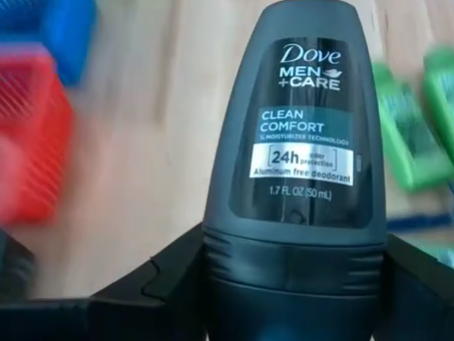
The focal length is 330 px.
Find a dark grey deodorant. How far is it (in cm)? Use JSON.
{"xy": [298, 143], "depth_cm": 7.6}
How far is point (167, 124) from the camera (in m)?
0.25
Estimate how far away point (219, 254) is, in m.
0.08
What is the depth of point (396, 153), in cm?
21.3
